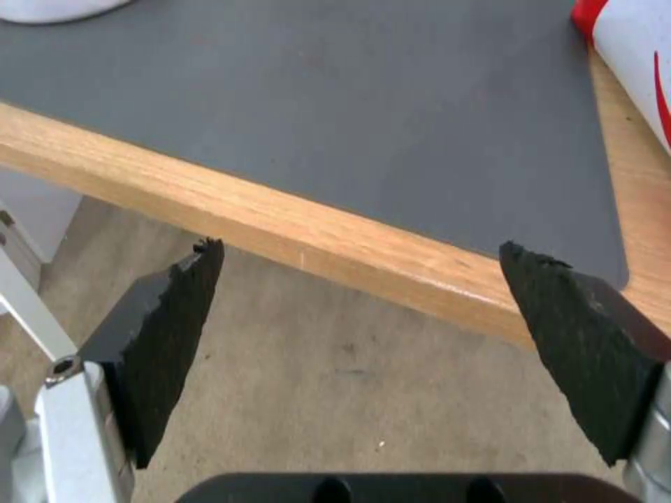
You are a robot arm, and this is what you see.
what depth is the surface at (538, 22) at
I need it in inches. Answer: 14.8 in
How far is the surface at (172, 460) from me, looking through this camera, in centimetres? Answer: 89.2 cm
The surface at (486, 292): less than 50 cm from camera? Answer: yes
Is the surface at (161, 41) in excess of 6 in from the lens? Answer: yes
